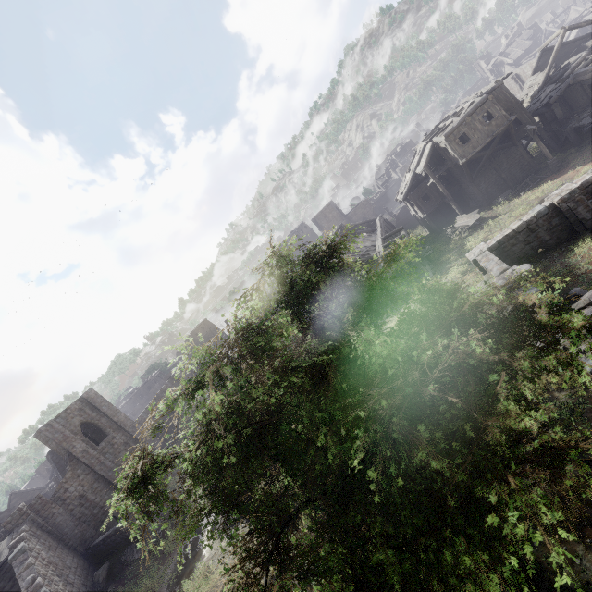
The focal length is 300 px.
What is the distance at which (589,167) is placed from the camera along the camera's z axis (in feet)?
70.6

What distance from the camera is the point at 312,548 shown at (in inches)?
164

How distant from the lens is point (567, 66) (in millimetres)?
30594

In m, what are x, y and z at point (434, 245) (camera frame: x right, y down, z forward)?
(14.21, -5.18, 30.42)

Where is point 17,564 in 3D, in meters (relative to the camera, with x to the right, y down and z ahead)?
(-17.18, 16.55, 18.23)

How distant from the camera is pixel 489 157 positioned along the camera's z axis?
29.2 meters

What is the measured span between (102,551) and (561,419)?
3149 cm

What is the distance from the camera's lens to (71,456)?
2705 cm

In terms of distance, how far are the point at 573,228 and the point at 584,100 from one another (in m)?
19.3

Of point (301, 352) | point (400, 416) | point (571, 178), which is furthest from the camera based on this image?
point (571, 178)

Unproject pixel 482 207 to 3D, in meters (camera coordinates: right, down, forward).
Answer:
(19.61, -9.29, 31.14)

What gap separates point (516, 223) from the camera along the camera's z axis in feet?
57.4

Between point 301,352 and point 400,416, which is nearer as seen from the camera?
point 400,416

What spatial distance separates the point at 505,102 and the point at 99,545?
5112 centimetres

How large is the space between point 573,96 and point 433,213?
14.9 m

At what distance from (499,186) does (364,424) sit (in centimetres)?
3542

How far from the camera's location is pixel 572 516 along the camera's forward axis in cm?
731

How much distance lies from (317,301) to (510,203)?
3009cm

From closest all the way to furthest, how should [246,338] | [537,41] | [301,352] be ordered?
[246,338]
[301,352]
[537,41]

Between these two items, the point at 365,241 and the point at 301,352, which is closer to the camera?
the point at 301,352

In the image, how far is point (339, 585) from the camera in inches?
149

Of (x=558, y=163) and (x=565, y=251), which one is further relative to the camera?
(x=558, y=163)

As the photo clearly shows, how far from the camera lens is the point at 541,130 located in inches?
1104
